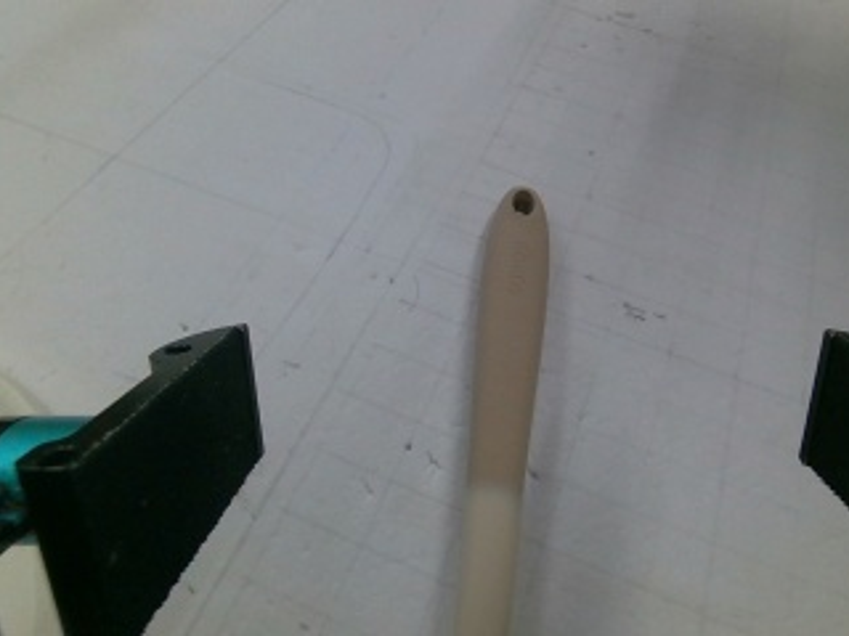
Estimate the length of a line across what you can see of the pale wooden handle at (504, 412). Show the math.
Real span ≈ 1.8 cm
Endpoints: (474, 410), (532, 414)
Span in the image = √((532 - 474)² + (414 - 410)²) = 58 px
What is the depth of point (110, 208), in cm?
21.2
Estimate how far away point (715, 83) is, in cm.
29.4
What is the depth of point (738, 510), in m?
0.174
